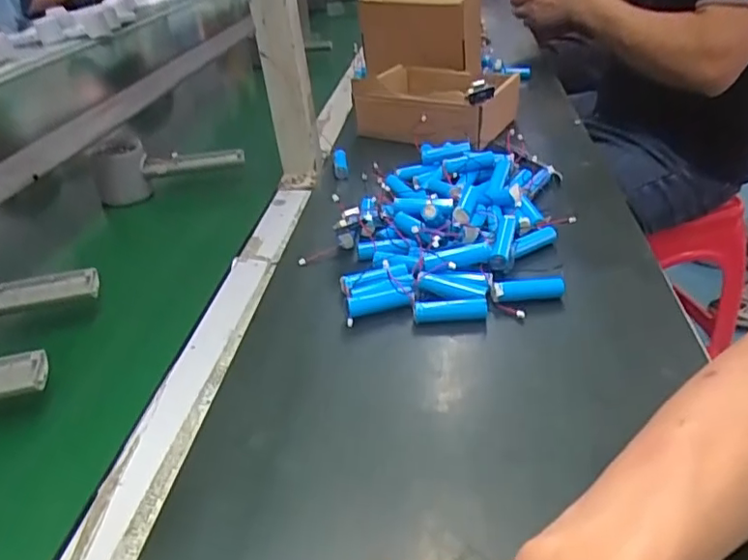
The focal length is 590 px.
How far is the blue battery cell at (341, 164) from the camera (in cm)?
64.0
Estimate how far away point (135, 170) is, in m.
0.620
